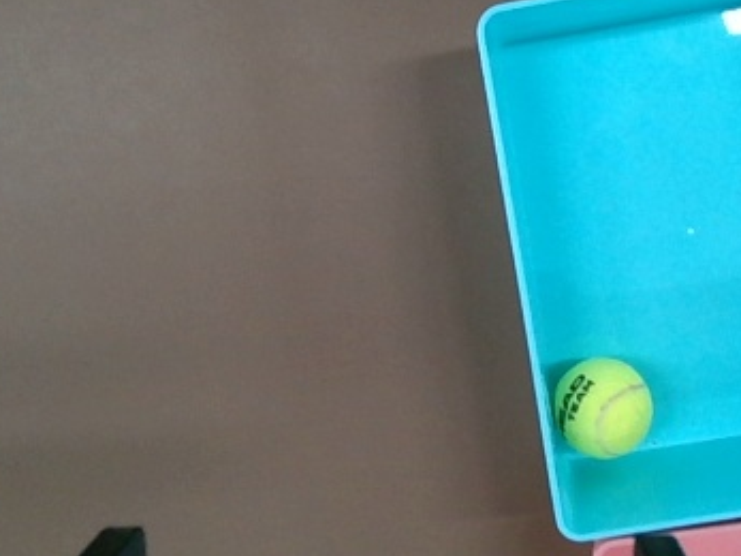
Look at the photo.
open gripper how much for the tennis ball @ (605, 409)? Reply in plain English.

In reality, the tennis ball @ (605, 409) is 6.3 centimeters wide.

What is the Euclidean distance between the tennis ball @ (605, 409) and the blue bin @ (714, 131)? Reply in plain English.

The straight-line distance between the tennis ball @ (605, 409) and the blue bin @ (714, 131) is 20.1 centimeters.

